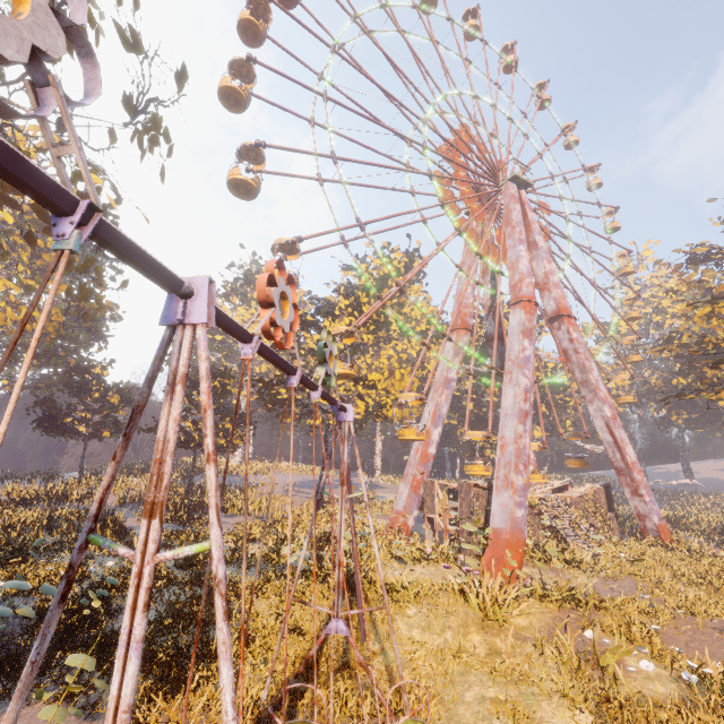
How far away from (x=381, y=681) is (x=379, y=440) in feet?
179

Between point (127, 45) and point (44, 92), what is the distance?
13.4 m

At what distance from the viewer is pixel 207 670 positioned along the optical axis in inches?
368

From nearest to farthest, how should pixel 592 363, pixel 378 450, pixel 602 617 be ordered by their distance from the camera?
pixel 602 617 → pixel 592 363 → pixel 378 450

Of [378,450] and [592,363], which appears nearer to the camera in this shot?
[592,363]

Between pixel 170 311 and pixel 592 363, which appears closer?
pixel 170 311

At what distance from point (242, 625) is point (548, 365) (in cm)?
5930

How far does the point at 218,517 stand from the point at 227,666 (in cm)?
84

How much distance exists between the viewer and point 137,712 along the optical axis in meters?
6.64

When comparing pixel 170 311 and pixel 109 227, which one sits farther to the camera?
pixel 170 311

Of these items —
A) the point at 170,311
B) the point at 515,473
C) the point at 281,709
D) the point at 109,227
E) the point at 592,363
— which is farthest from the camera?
the point at 592,363

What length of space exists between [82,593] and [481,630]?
13029mm

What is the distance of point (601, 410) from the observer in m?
24.6

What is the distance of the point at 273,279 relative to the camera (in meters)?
4.61

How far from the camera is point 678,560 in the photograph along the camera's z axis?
19.3m

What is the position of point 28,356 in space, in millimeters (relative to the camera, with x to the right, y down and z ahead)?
(-1608, -25, 1747)

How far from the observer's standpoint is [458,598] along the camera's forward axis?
11422 mm

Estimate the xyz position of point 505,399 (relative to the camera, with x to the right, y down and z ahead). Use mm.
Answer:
(8172, 2164, 20672)

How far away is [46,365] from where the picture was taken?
3653cm

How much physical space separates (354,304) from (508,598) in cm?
2453

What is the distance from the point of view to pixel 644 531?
23734mm

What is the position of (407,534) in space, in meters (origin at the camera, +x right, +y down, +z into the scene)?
(2.92, 10.99, 23.06)

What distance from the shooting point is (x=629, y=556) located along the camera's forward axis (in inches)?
782
